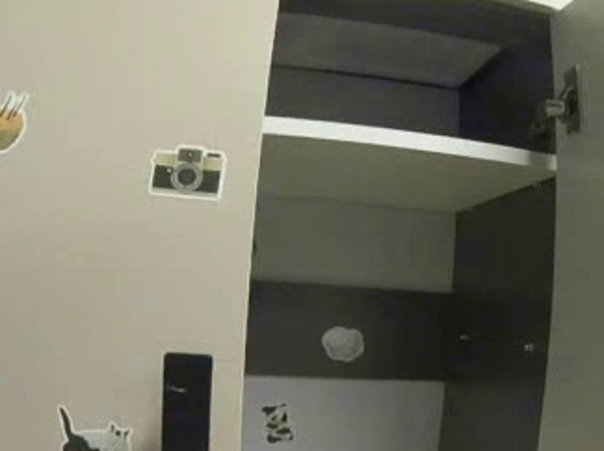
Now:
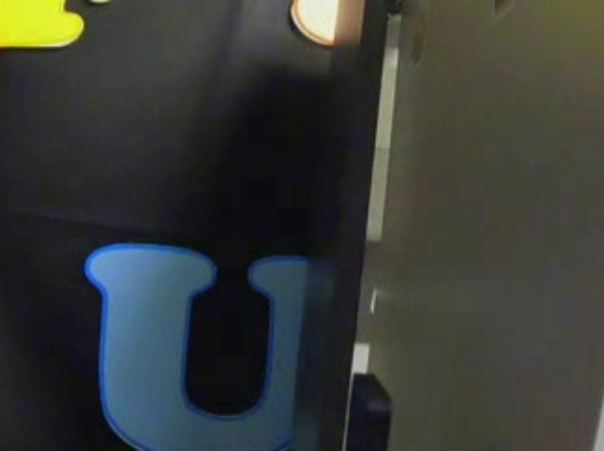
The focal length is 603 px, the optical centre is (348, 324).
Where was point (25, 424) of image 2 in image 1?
out of view
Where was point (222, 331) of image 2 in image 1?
out of view
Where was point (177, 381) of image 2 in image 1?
out of view
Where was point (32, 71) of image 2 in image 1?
out of view
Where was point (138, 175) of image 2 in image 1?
out of view
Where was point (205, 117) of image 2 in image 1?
out of view
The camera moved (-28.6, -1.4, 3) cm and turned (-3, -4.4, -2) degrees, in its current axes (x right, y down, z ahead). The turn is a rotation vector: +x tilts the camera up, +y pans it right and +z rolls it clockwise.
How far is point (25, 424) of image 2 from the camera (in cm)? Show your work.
In image 1: out of view, so can't triangulate
Depth ≈ 63.7 cm
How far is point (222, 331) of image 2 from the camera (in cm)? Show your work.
In image 1: out of view, so can't triangulate
Depth ≈ 70.1 cm
